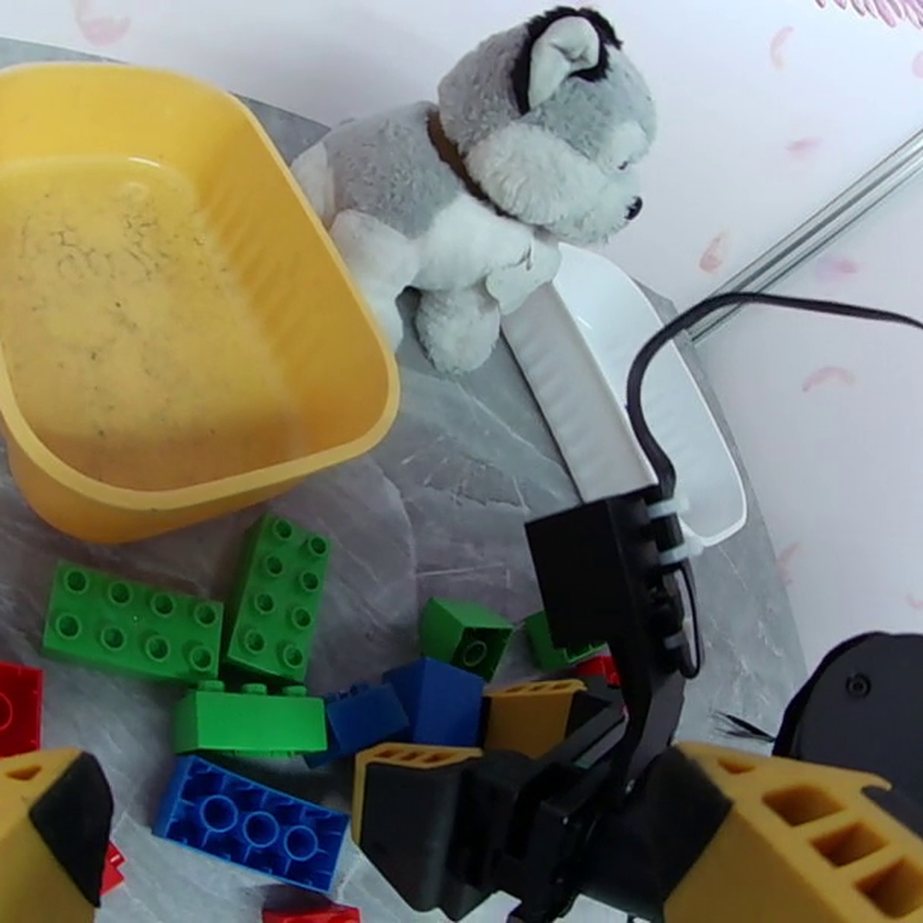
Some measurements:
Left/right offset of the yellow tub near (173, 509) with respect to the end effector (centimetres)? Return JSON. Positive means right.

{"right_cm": -6.4}

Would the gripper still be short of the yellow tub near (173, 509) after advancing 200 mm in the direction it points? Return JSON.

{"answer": false}

